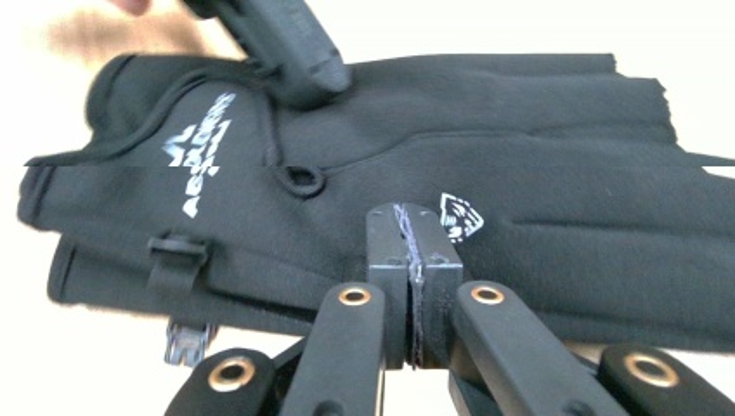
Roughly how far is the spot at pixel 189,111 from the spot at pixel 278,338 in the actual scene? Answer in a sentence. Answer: Taking depth into account, the spot at pixel 189,111 and the spot at pixel 278,338 are 0.113 m apart.
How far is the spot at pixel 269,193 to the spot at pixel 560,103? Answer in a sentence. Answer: The spot at pixel 560,103 lies at a distance from the spot at pixel 269,193 of about 0.134 m.
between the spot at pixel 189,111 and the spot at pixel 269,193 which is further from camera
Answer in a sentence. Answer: Of the spot at pixel 189,111 and the spot at pixel 269,193, the one with the larger depth is the spot at pixel 189,111.
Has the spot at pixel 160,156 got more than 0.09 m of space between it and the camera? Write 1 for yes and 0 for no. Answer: 1
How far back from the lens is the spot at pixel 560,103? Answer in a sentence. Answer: Along the camera's viewing axis, the spot at pixel 560,103 is 0.169 m out.
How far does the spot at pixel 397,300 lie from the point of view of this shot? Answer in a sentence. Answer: From where the picture was taken, the spot at pixel 397,300 is about 0.076 m away.
